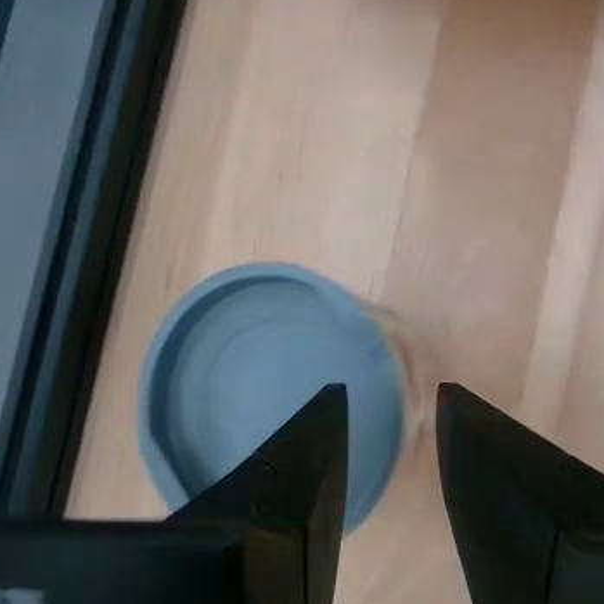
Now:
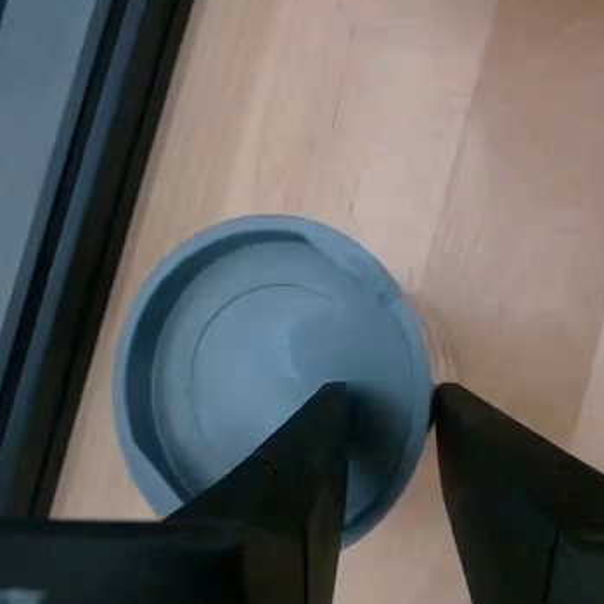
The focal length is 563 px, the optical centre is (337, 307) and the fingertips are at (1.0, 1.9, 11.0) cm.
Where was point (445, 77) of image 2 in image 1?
[392, 112]
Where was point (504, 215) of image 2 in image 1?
[449, 231]
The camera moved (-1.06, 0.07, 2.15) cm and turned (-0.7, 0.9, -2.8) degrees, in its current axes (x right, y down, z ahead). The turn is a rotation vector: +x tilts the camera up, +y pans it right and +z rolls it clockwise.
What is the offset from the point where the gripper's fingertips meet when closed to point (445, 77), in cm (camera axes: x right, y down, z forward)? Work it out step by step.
Match in image 1: (392, 112)
Lens distortion: small
Without the rotation = (392, 112) rotated by (0.7, -0.9, 2.8) degrees = (393, 107)
Shift in x = 393 - 445 = -52 px
Pixels from centre = 393 - 337 = 56 px
Depth = (focal length × move right - pixels from centre × move ahead) / shift = (563 × (-1.06) - 56 × 2.15) / (-52) = (-596.78 - 120.4) / (-52) = -717.18 / (-52) = 13.8 cm
Right of the camera = (x - centre x) × depth / focal length = (445 - 337) × 13.8 / 563 = 2.6 cm
Down from the camera = (y - centre y) × depth / focal length = (77 - 307) × 13.8 / 563 = -5.6 cm
From the fingertips = (right, down, depth) - fingertips = (2.6, -5.6, 13.8) - (1.0, 1.9, 11.0) = (1.6, -7.5, 2.8) cm
Between the fingers? no
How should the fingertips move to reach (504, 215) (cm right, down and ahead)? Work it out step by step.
Match in image 1: (449, 231)
Lens distortion: small
Without the rotation = (449, 231) rotated by (0.7, -0.9, 2.8) degrees = (444, 230)
Shift in x = 444 - 504 = -60 px
Pixels from centre = 444 - 337 = 107 px
Depth = (focal length × move right - pixels from centre × move ahead) / shift = (563 × (-1.06) - 107 × 2.15) / (-60) = (-596.78 - 230.05) / (-60) = -826.83 / (-60) = 13.8 cm
Right of the camera = (x - centre x) × depth / focal length = (504 - 337) × 13.8 / 563 = 4.1 cm
Down from the camera = (y - centre y) × depth / focal length = (215 - 307) × 13.8 / 563 = -2.3 cm
From the fingertips = (right, down, depth) - fingertips = (4.1, -2.3, 13.8) - (1.0, 1.9, 11.0) = (3.1, -4.2, 2.8) cm
Between the fingers? no
